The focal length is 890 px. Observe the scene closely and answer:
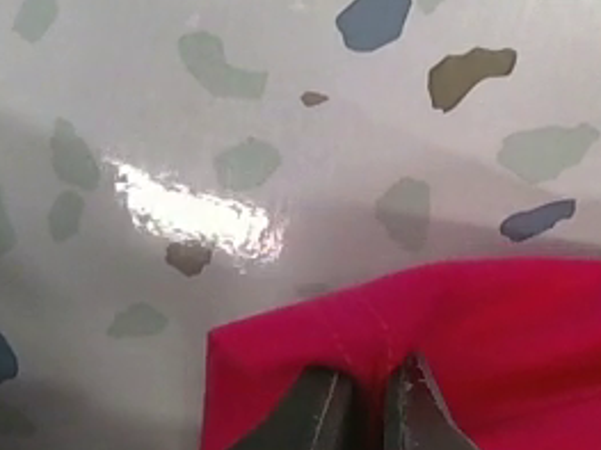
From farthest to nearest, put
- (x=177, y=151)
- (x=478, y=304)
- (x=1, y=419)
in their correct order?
(x=1, y=419)
(x=177, y=151)
(x=478, y=304)

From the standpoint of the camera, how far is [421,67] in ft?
0.587

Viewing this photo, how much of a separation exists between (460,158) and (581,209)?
0.091 ft

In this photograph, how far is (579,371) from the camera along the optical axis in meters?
0.176

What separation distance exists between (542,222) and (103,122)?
0.308 ft

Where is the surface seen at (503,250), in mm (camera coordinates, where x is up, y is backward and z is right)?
(-5, -186, 43)

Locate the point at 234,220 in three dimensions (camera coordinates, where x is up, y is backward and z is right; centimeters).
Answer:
(0.1, -19.3, -1.4)

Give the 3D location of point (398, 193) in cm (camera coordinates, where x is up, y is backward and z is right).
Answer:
(0.7, -18.6, 2.1)

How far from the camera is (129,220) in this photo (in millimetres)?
196

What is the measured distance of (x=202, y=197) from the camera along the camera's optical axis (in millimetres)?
193

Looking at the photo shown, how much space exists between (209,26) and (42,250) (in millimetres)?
61

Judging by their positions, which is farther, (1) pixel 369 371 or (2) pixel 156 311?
(2) pixel 156 311

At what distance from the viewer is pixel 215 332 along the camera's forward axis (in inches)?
7.47

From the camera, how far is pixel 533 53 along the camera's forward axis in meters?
0.175

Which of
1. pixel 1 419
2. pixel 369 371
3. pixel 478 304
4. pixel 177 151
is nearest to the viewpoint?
pixel 369 371

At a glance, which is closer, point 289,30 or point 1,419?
point 289,30

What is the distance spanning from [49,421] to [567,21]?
0.144 metres

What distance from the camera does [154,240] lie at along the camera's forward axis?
0.197 m

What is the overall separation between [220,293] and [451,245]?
2.01 inches

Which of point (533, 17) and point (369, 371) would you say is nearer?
point (369, 371)

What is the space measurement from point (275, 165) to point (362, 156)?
0.018m

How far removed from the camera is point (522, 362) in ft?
0.571

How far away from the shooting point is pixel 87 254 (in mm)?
200
